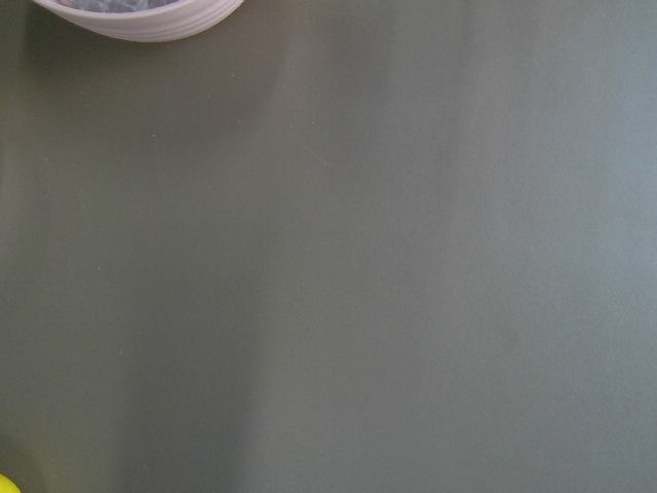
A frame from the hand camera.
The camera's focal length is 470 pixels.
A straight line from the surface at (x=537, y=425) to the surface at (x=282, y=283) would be 21 centimeters long.
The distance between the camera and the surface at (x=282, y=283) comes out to 35 centimeters.
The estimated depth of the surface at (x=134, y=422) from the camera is 34 centimeters.
